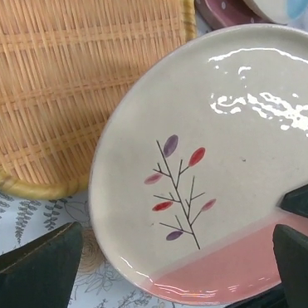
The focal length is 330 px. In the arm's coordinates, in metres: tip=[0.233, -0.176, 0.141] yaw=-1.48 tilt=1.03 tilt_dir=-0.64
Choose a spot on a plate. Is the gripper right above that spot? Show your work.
Plate: pixel (228, 148)
Where the gripper would land: (101, 210)
Error right in the image ~ 0.072 m
Error up in the image ~ 0.035 m
Image right, in the arm's axes = (cos(yaw), sin(yaw)) = (cos(-1.48), sin(-1.48)) = (0.091, -0.996)
Image up, in the arm's axes = (-sin(yaw), cos(yaw)) = (0.996, 0.091)
Move = error right * image right + error up * image up = 0.072 * (0.091, -0.996) + 0.035 * (0.996, 0.091) = (0.041, -0.069) m
New position = tip + move = (0.233, -0.176) + (0.041, -0.069) = (0.274, -0.245) m
Distance to move = sqrt(0.041**2 + (-0.069)**2) = 0.080 m
Lined up (within 0.02 m)? 0.080 >= 0.02, so no
